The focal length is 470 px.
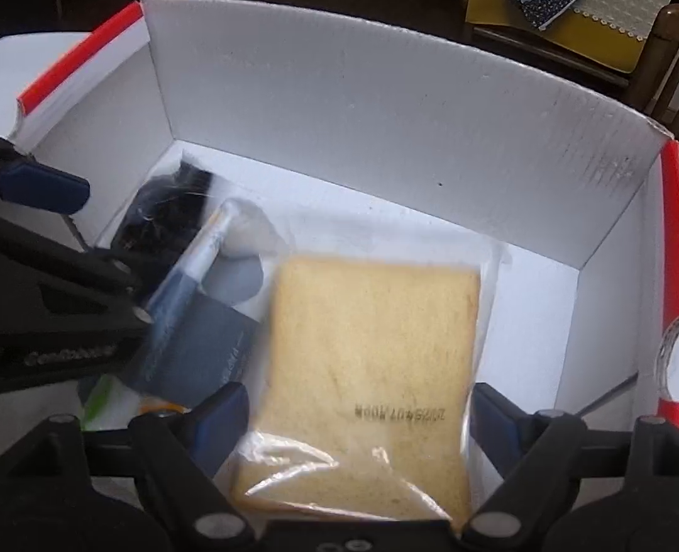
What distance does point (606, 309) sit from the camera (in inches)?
7.20

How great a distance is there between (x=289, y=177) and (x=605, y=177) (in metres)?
0.178

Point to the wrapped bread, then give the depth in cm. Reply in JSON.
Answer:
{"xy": [376, 349], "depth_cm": 14.6}

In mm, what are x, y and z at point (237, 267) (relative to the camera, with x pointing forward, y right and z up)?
(168, -37, 3)

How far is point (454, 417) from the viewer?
5.29 inches

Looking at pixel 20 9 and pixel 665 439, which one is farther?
pixel 20 9

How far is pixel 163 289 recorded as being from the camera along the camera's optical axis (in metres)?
0.155

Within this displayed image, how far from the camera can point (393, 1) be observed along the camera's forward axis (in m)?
1.861

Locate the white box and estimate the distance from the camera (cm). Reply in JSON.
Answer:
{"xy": [402, 116], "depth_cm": 21.8}

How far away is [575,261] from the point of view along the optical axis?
24.1 centimetres

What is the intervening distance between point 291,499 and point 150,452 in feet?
0.199

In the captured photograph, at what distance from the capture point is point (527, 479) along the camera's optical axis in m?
0.067

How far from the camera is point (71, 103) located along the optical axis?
19.4 cm

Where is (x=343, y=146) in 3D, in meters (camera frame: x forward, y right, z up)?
(0.249, 0.002, 0.070)

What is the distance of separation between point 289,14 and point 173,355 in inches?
6.22

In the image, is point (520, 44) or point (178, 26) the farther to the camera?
point (520, 44)

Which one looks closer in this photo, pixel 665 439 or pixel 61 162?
pixel 665 439

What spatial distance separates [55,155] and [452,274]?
0.641 feet

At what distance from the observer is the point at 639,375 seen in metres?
0.128
